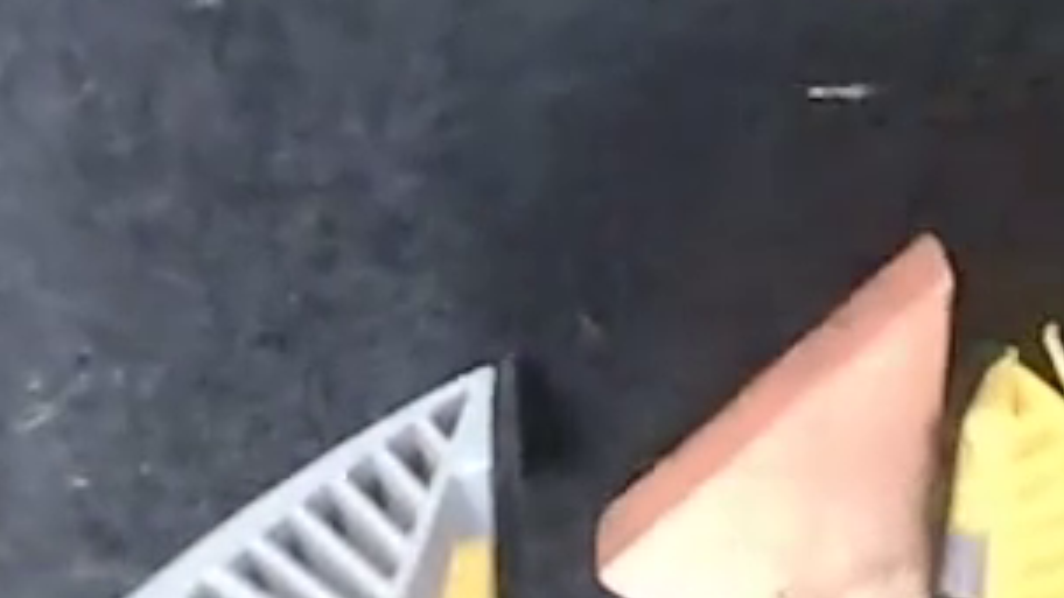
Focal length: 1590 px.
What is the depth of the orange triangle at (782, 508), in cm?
11.8
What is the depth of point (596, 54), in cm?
10.7
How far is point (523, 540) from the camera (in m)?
0.122
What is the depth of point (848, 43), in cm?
10.7
